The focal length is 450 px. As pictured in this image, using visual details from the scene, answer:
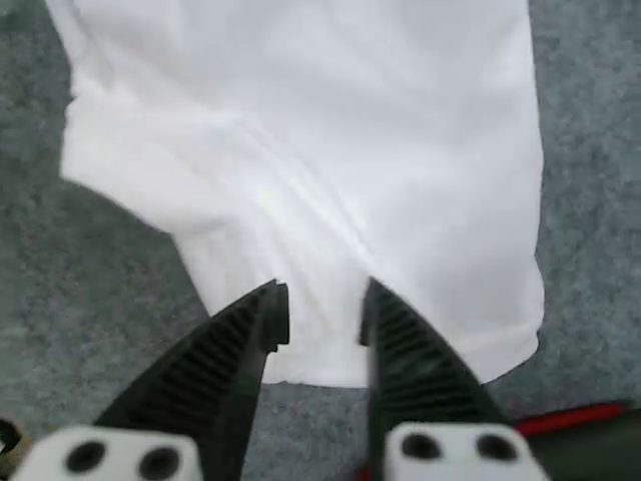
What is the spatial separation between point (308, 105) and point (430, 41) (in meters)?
0.045

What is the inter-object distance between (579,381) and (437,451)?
186 mm

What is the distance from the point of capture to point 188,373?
9.4 cm

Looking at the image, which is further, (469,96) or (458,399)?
(469,96)

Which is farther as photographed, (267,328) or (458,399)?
(267,328)

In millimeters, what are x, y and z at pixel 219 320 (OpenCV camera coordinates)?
(-23, 21, 111)

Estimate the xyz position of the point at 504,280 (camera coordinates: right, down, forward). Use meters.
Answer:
(0.074, 0.018, 0.179)

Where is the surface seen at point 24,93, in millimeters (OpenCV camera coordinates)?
(-103, -50, 161)

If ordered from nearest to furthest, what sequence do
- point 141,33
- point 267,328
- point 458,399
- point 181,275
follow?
point 458,399 → point 267,328 → point 141,33 → point 181,275

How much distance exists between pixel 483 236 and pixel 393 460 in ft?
0.388

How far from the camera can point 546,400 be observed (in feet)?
0.746

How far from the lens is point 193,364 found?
0.320ft

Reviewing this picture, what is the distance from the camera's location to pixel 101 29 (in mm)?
146

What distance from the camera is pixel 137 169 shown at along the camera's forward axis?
16.0cm

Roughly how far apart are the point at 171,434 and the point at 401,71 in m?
0.128

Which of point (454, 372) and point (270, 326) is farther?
point (270, 326)

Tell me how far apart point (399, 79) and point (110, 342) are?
0.169m

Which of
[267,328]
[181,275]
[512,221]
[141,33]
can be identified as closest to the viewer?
[267,328]

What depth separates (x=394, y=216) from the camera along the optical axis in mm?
167

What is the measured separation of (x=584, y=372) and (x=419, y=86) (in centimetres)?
16.3

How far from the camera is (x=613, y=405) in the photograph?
222mm

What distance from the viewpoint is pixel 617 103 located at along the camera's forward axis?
0.536 ft

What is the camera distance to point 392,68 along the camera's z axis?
153 millimetres
